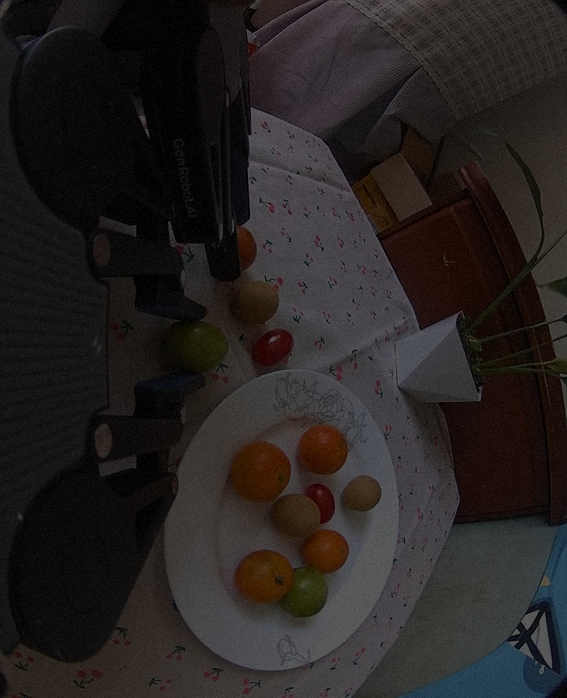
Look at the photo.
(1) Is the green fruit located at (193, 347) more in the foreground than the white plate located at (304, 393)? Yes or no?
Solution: yes
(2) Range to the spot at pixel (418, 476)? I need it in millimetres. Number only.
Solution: 314
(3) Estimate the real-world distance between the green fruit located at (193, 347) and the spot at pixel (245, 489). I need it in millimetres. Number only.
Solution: 73
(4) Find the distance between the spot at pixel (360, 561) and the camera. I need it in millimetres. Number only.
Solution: 202
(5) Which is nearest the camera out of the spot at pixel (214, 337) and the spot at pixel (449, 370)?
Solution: spot at pixel (214, 337)
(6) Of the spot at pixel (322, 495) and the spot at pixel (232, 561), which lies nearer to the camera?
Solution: spot at pixel (232, 561)
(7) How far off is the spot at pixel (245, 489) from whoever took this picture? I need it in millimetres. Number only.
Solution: 147
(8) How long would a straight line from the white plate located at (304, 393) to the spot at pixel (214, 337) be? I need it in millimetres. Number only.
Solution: 89
